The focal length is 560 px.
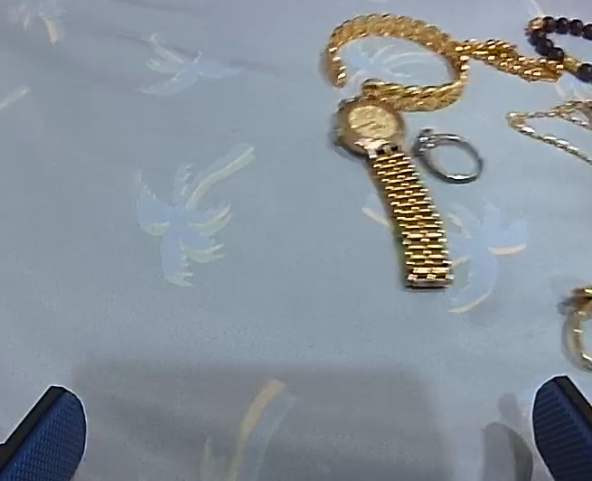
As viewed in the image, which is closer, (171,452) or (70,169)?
(171,452)

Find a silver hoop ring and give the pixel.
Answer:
(451, 157)

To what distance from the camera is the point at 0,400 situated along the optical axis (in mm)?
126

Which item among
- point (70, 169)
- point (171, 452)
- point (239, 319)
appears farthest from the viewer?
point (70, 169)

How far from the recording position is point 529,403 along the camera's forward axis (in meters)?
0.129

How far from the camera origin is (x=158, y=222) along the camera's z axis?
6.42 inches

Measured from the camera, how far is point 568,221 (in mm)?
166

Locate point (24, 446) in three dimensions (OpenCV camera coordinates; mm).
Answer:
(-48, 37, 86)

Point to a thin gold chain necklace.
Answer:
[585,135]

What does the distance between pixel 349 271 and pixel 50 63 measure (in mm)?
161

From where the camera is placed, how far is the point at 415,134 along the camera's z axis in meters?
0.191

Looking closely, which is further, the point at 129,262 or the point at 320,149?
the point at 320,149

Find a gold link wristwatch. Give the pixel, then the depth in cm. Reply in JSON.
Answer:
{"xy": [395, 189], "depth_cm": 17.0}

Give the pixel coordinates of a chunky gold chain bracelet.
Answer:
(395, 62)

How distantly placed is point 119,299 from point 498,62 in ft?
0.587

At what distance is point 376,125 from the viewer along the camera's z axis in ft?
0.597

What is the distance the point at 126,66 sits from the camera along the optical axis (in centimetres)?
21.4

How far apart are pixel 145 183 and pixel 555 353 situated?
0.437 ft

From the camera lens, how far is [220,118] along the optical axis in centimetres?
19.3

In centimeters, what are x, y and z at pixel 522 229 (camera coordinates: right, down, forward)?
(7.1, -0.3, 16.4)

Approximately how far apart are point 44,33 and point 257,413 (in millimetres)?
208
